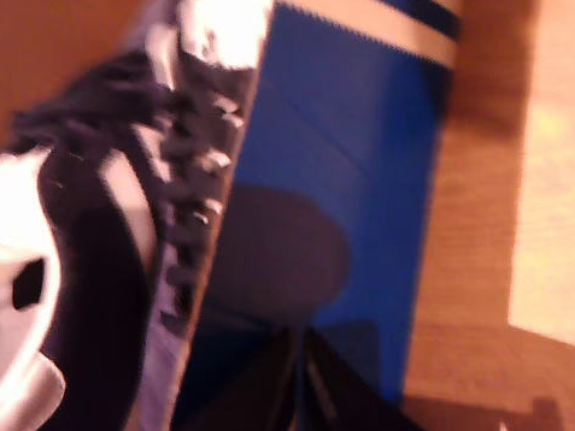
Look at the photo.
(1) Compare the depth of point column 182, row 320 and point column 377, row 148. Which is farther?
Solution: Point column 377, row 148
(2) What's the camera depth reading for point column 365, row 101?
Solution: 17.6 cm
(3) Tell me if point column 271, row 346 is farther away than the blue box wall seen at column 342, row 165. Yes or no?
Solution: No
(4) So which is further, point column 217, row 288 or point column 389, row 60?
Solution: Point column 389, row 60
